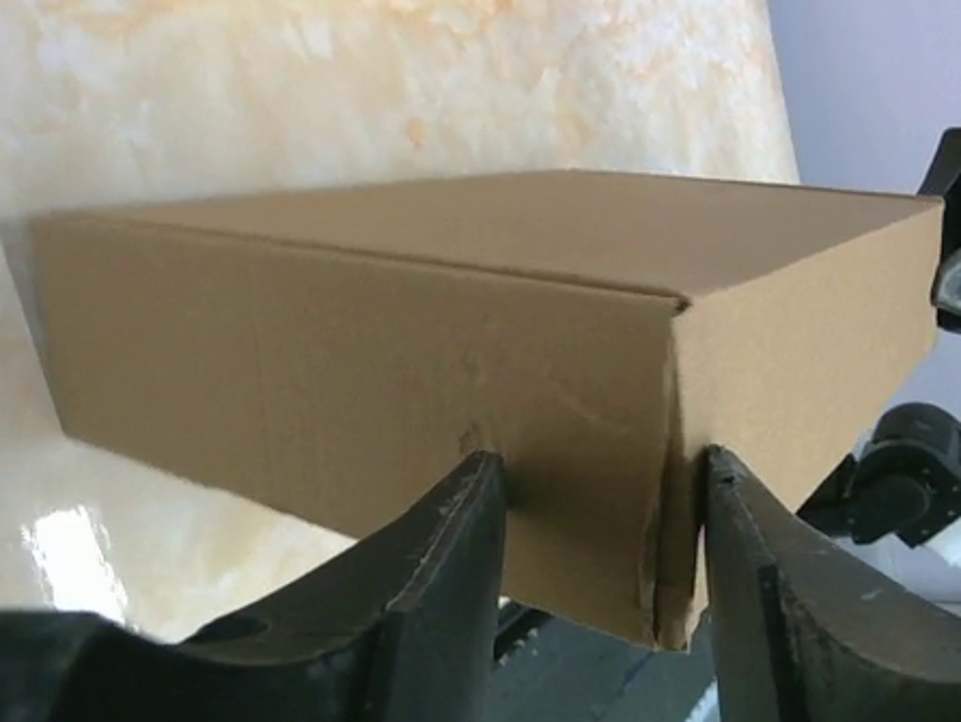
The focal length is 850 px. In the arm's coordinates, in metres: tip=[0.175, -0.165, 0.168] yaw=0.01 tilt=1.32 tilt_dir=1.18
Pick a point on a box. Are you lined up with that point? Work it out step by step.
Box: pixel (311, 350)
Going straight down, the gripper lands at: (121, 503)
Gap right in the image ≈ -0.023 m (measured in the arm's xy plane; from this camera angle, the point appears right of the landing spot)
Gap up in the image ≈ 0.024 m
Image right, in the arm's axes = (cos(yaw), sin(yaw)) = (cos(0.01), sin(0.01)) = (1.000, 0.010)
Image up, in the arm's axes = (-sin(yaw), cos(yaw)) = (-0.010, 1.000)
Move = gap right * image right + gap up * image up = -0.023 * (1.000, 0.010) + 0.024 * (-0.010, 1.000) = (-0.023, 0.024) m
Goal = tip + move = (0.175, -0.165) + (-0.023, 0.024) = (0.152, -0.141) m
Distance to move = sqrt((-0.023)^2 + 0.024^2) = 0.033 m
Lined up (within 0.02 m)? 0.033 >= 0.02, so no
